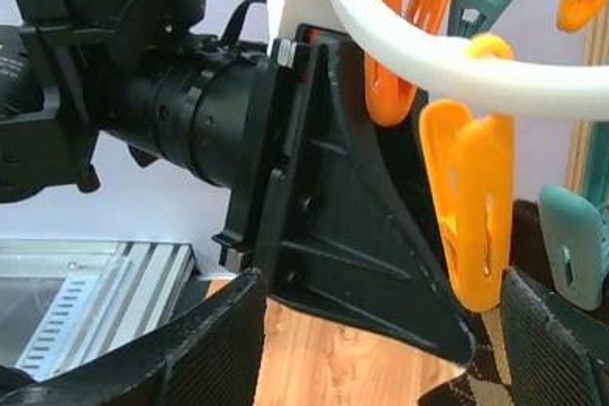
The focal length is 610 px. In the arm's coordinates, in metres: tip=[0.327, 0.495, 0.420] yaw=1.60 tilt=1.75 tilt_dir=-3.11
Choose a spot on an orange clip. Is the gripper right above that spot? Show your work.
Orange clip: at (464, 203)
Spot straight below the gripper: below the image
Error right in the image ≈ 0.021 m
Error up in the image ≈ 0.017 m
Image right, in the arm's axes = (cos(yaw), sin(yaw)) = (cos(1.60), sin(1.60)) = (-0.029, 1.000)
Image up, in the arm's axes = (-sin(yaw), cos(yaw)) = (-1.000, -0.029)
Move = error right * image right + error up * image up = 0.021 * (-0.029, 1.000) + 0.017 * (-1.000, -0.029) = (-0.018, 0.021) m
Goal = tip + move = (0.327, 0.495) + (-0.018, 0.021) = (0.309, 0.516) m
Length of the move = sqrt((-0.018)^2 + 0.021^2) = 0.028 m
Lined up (within 0.02 m)? 0.028 >= 0.02, so no
